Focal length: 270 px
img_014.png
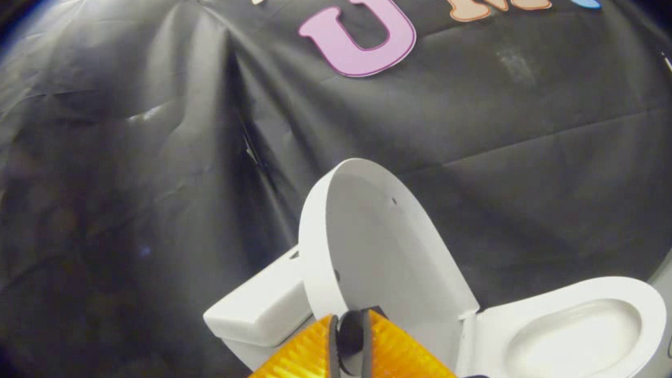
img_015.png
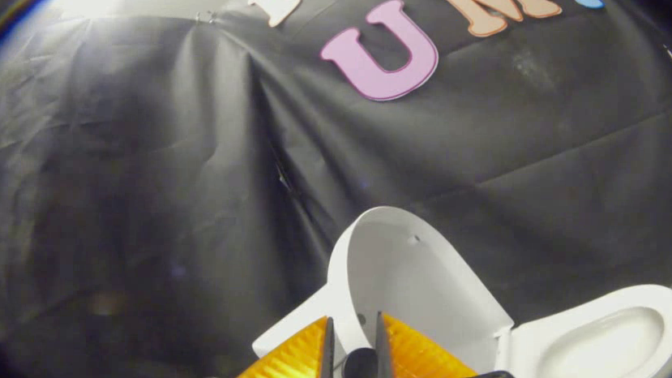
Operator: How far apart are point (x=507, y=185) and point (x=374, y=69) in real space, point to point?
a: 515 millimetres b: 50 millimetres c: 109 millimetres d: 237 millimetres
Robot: a: 515 millimetres
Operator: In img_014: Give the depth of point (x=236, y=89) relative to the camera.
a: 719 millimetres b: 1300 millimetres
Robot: a: 719 millimetres
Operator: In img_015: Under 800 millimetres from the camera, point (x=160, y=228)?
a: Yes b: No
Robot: a: Yes
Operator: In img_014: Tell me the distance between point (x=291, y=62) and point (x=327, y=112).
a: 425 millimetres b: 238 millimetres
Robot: b: 238 millimetres
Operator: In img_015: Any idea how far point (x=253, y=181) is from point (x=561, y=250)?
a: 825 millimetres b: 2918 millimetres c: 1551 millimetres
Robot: a: 825 millimetres
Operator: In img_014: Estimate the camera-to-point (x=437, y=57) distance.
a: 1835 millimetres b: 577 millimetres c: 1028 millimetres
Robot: b: 577 millimetres
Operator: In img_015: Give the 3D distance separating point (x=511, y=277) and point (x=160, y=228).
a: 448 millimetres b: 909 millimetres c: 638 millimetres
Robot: b: 909 millimetres
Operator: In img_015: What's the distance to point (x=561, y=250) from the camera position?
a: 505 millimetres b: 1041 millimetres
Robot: a: 505 millimetres
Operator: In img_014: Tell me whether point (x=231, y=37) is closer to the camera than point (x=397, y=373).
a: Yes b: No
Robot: b: No
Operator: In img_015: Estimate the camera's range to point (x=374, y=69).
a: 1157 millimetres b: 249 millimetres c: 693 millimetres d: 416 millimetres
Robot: c: 693 millimetres
